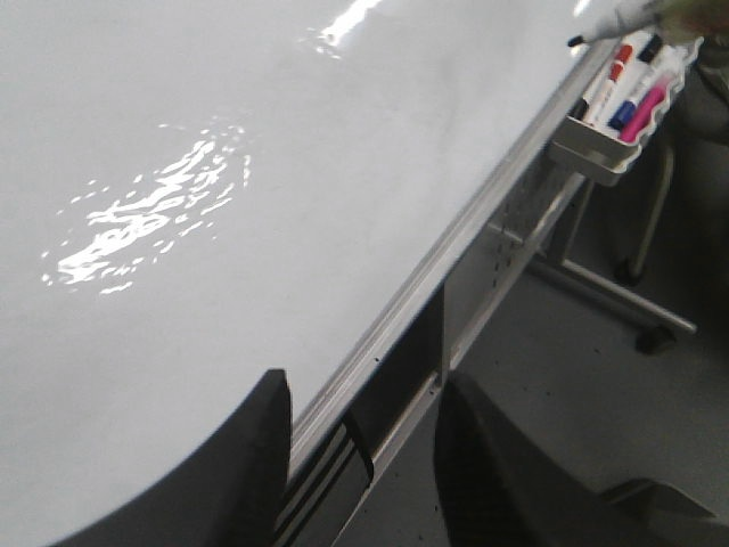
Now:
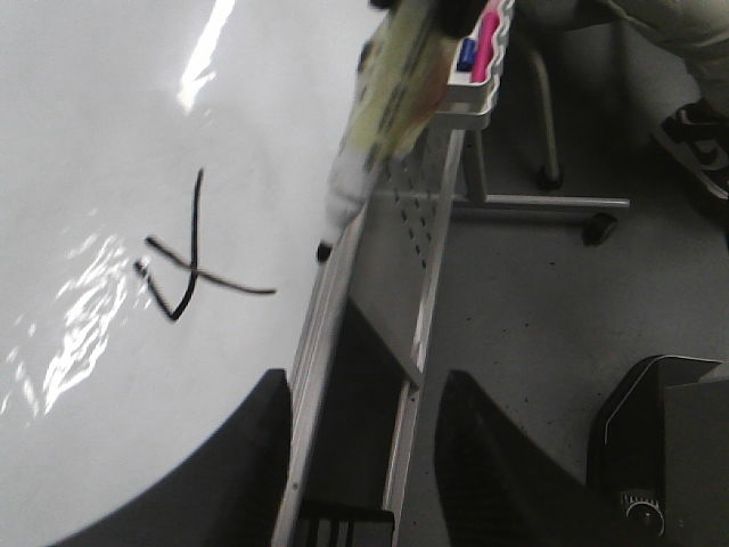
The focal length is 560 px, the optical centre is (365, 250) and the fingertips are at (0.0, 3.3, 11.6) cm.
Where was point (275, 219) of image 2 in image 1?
[440, 162]
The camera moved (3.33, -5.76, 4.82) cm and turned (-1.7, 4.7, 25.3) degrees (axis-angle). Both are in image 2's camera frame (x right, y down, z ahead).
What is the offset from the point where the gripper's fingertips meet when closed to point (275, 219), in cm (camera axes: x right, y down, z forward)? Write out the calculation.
In image 1: (440, 162)
Lens distortion: small
Without the rotation = (440, 162) rotated by (1.7, -4.7, -25.3) degrees = (347, 132)
Parallax in y = 132 - 219 = -87 px
Pixels from centre = 132 - 250 = -118 px
Depth = (focal length · move down - pixels from centre · move ahead) / parallax = (560 · (-5.76) - (-118) · 4.82) / (-87) = (-3225.6 - (-568.76)) / (-87) = -2656.84 / (-87) = 30.5 cm
Right of the camera = (x - centre x) · depth / focal length = (275 - 365) · 30.5 / 560 = -4.9 cm
Down from the camera = (y - centre y) · depth / focal length = (219 - 250) · 30.5 / 560 = -1.7 cm
From the fingertips = (right, down, depth) - fingertips = (-4.9, -1.7, 30.5) - (0.0, 3.3, 11.6) = (-4.9, -5.0, 18.9) cm
If I closed now, would that point be between the fingertips? no
